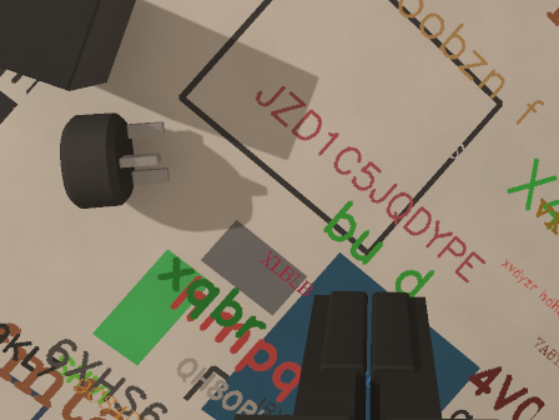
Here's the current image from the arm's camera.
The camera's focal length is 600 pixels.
[request] Tell me if the block located at (43, 18) is further right than the fingers.
A. Yes B. No
[reply] B
[request] Tell me if the plug located at (106, 159) is further right than the fingers.
A. Yes B. No
[reply] B
[request] Tell me if point (301, 236) is further right than the fingers.
A. No B. Yes
[reply] A
[request] Tell me if point (558, 180) is further right than the fingers.
A. No B. Yes
[reply] B
[request] Does the robot need to move its hand up or down, as its camera sees things, to point at the block located at (43, 18)?
A. down B. up
[reply] B
